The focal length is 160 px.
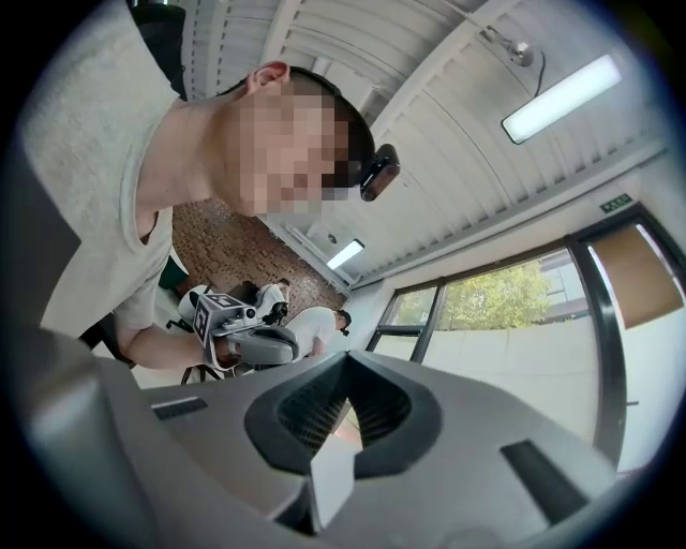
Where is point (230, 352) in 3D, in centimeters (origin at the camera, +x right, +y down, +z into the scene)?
(-15.9, 11.3, 18.7)

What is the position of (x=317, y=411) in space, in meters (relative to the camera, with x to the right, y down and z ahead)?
(-0.014, 0.074, 0.070)

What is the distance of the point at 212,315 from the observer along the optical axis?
0.639 ft

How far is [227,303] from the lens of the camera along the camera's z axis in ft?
0.772

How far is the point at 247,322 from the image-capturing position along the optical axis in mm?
232

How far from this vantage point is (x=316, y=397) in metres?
0.070

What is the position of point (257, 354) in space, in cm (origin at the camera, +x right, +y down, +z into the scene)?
(-10.6, 10.1, 17.3)

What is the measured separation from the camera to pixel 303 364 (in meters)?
0.083

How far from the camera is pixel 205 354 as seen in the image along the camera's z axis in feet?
0.626

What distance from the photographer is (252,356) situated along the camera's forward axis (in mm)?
173

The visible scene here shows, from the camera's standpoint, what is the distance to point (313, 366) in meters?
0.080

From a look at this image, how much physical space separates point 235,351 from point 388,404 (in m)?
0.212

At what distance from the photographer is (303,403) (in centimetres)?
6.2

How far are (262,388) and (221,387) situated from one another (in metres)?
0.019
